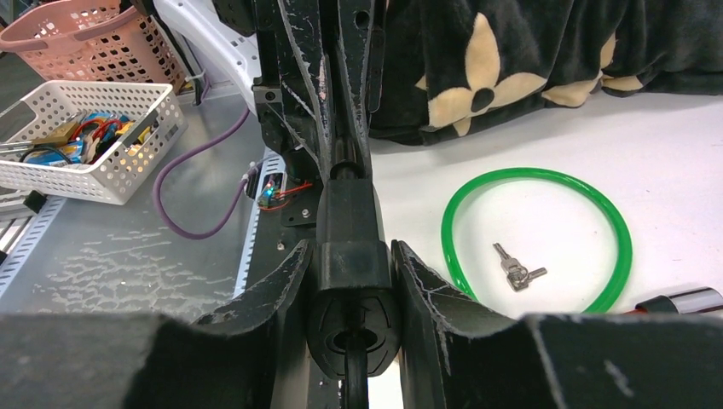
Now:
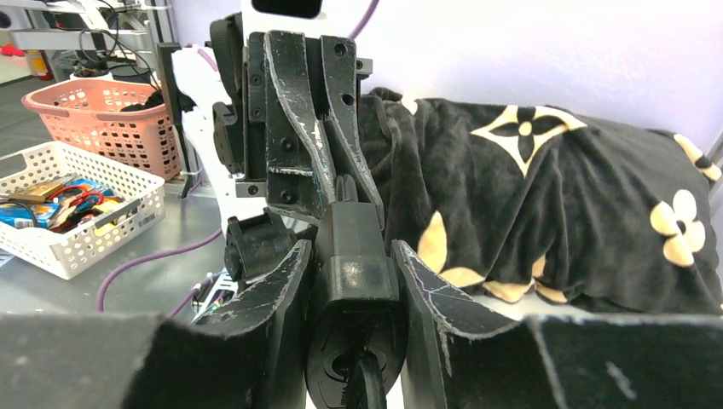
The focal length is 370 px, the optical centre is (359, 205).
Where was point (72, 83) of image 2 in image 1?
[36, 13]
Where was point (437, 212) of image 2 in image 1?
[480, 14]
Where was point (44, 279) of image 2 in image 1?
[102, 210]
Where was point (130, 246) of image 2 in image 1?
[165, 159]
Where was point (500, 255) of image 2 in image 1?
[562, 47]
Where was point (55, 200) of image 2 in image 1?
[78, 139]
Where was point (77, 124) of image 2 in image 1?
[60, 55]
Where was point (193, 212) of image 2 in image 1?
[214, 115]
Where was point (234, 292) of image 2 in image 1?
[282, 176]
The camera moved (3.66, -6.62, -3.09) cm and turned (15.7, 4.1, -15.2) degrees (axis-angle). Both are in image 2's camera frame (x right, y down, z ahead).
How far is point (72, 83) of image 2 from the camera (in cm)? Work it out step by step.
Match in image 1: (36, 13)
Lens distortion: small
Without the rotation = (36, 13) rotated by (-15.7, -4.1, 15.2) degrees = (78, 47)
Disparity in y = 47 - 83 = -36 px
Pixels from centre = 47 - 205 = -158 px
Depth = (focal length * move down - pixels from centre * move ahead) / disparity = (370 * (-6.62) - (-158) * (-3.09)) / (-36) = (-2449.4 - 488.22) / (-36) = -2937.62 / (-36) = 81.6 cm
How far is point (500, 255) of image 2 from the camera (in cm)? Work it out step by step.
Match in image 1: (562, 47)
Lens distortion: small
Without the rotation = (562, 47) rotated by (-15.7, -4.1, 15.2) degrees = (537, 208)
Disparity in y = 208 - 255 = -47 px
Pixels from centre = 208 - 205 = 3 px
Depth = (focal length * move down - pixels from centre * move ahead) / disparity = (370 * (-6.62) - 3 * (-3.09)) / (-47) = (-2449.4 - (-9.27)) / (-47) = -2440.13 / (-47) = 51.9 cm
